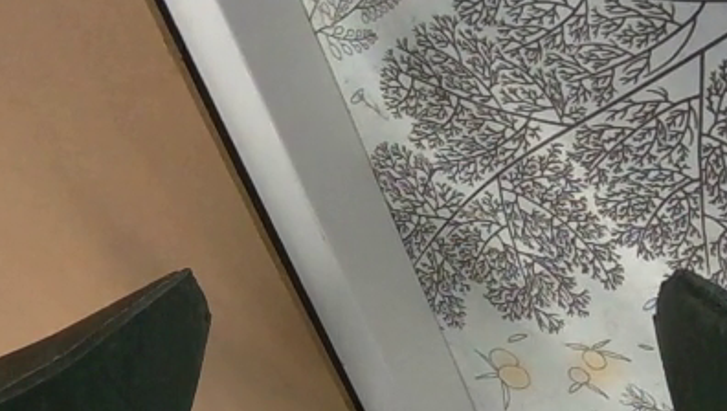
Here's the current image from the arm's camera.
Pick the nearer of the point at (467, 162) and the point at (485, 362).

the point at (467, 162)

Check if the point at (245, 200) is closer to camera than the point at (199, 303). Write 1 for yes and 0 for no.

0

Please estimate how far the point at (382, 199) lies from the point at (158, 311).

roughly 108 millimetres

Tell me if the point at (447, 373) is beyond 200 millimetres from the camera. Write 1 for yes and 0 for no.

1

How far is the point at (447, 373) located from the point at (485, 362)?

roughly 16 millimetres

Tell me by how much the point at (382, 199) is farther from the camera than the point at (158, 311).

roughly 99 millimetres

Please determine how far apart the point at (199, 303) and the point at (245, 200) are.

roughly 73 millimetres

